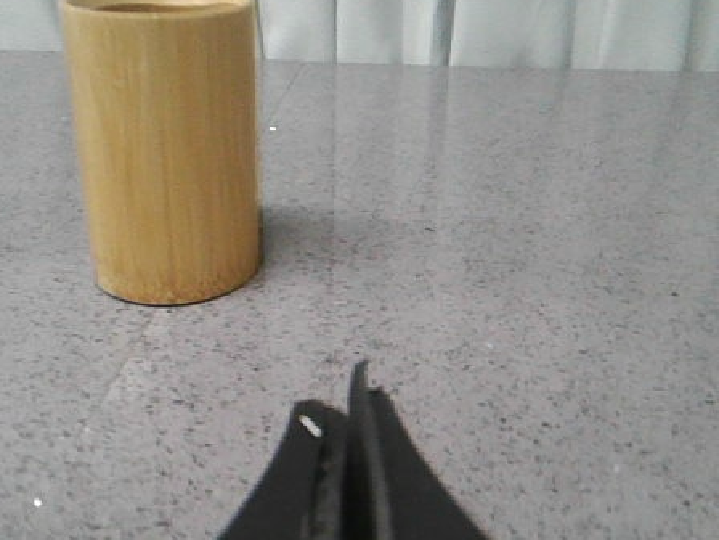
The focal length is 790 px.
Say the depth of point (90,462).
About 26.9 centimetres
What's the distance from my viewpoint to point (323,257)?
About 40.4 centimetres
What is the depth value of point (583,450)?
About 28.1 centimetres
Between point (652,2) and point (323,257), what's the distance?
About 46.1 centimetres
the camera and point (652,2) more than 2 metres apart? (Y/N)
N
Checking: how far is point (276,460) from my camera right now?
About 9.4 centimetres
